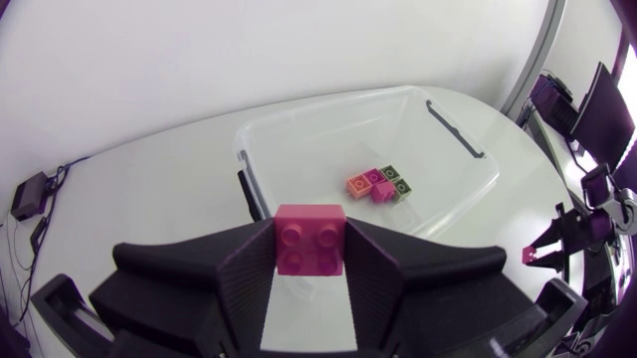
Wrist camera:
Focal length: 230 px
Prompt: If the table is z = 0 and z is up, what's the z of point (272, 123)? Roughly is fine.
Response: 7 inches

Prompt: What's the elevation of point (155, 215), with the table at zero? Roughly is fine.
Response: 0 inches

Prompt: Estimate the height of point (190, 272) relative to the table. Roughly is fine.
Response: 11 inches

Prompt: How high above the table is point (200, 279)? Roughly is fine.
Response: 11 inches

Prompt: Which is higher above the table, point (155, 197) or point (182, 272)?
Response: point (182, 272)

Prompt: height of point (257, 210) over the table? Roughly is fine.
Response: 6 inches

